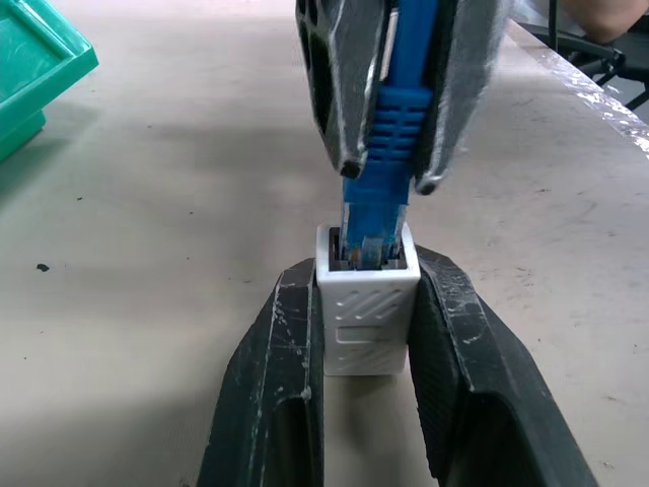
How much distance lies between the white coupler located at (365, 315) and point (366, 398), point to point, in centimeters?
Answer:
1.8 centimetres
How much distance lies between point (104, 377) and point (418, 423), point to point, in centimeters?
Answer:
6.6 centimetres
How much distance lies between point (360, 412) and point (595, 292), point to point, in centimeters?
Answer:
7.2 centimetres
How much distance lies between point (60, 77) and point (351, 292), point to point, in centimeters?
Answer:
12.4 centimetres
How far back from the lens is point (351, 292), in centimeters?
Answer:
7.9 centimetres
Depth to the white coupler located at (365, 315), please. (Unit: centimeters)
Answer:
8.2 centimetres
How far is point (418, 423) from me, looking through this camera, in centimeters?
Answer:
8.0 centimetres
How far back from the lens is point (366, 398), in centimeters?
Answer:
8.5 centimetres
